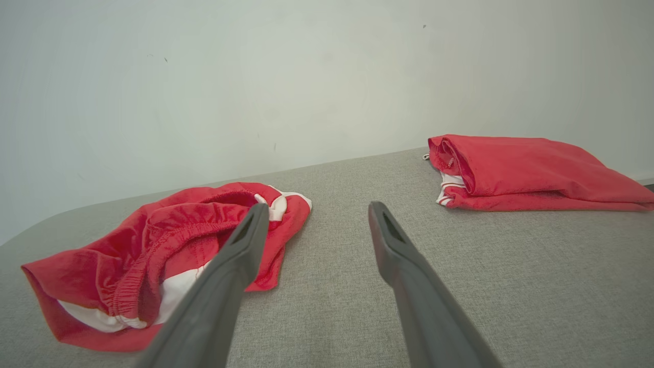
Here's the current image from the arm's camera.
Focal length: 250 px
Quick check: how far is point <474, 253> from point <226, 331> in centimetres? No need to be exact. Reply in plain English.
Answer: From point <474, 253> to point <226, 331> it is 23 cm.
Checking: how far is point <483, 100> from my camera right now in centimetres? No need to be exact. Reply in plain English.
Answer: Point <483, 100> appears at a camera distance of 58 cm.
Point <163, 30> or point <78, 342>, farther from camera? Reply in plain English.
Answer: Measured from the camera, the farther of point <163, 30> and point <78, 342> is point <163, 30>.
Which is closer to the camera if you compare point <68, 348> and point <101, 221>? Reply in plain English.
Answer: Weighing point <68, 348> against point <101, 221> for camera distance, the nearer is point <68, 348>.
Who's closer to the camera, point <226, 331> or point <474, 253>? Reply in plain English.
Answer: Of point <226, 331> and point <474, 253>, the one in front from the camera's view is point <226, 331>.
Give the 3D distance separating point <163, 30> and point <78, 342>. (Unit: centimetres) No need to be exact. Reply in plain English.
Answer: The distance separating point <163, 30> and point <78, 342> is roughly 62 cm.
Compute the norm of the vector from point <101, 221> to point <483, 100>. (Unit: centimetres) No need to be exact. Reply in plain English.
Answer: From point <101, 221> to point <483, 100> it is 82 cm.
